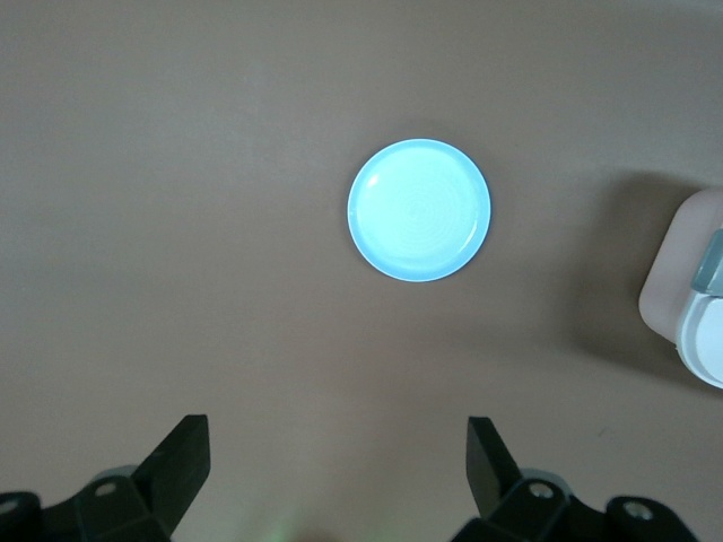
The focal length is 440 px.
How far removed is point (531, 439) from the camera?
24.89 inches

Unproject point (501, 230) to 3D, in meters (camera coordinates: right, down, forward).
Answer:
(0.182, -0.060, 0.587)

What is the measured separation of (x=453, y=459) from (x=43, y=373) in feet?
2.122

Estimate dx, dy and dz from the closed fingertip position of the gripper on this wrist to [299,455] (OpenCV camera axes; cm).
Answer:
(-8.9, 21.3, 50.3)

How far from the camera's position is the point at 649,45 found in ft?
1.754

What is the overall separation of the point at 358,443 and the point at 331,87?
1.662 feet

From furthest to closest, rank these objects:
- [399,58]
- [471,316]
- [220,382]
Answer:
1. [220,382]
2. [471,316]
3. [399,58]

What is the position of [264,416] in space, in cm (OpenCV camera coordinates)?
(-15.2, 21.2, 66.1)

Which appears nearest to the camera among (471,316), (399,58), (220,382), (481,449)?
(481,449)

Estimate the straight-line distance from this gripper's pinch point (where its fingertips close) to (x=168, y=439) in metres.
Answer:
0.060

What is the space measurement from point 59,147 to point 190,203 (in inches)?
8.10

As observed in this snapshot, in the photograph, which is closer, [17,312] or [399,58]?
[399,58]

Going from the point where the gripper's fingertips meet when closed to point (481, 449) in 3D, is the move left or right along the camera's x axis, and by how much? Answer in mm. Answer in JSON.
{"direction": "right", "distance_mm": 45}

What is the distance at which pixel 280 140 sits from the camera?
0.591 meters

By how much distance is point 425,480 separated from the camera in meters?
0.657

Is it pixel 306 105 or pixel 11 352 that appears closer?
pixel 306 105

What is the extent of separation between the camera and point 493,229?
1.927 feet

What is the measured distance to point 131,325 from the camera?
2.146 ft

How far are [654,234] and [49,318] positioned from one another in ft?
2.877

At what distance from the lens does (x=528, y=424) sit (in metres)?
0.629

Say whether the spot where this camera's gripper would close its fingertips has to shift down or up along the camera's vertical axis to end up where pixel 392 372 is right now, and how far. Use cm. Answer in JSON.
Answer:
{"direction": "down", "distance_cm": 7.7}

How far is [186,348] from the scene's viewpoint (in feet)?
2.142

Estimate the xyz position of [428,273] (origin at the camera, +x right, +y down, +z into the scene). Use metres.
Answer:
(0.086, -0.003, 0.594)

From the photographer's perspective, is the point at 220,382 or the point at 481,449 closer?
the point at 481,449

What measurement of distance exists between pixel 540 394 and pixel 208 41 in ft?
2.182

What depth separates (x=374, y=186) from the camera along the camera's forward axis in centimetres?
58.2

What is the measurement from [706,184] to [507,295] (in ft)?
0.933
